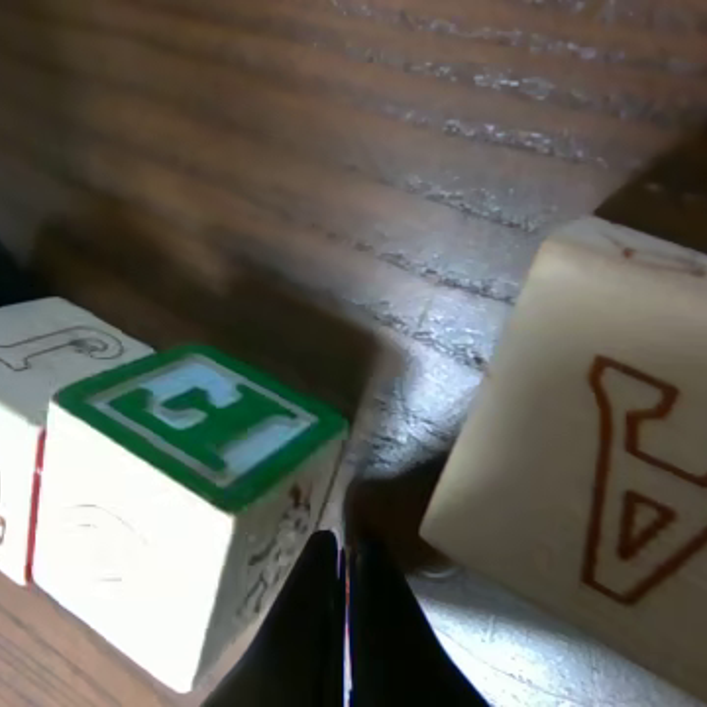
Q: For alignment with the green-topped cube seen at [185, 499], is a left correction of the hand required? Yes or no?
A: yes
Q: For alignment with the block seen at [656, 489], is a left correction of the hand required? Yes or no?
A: no
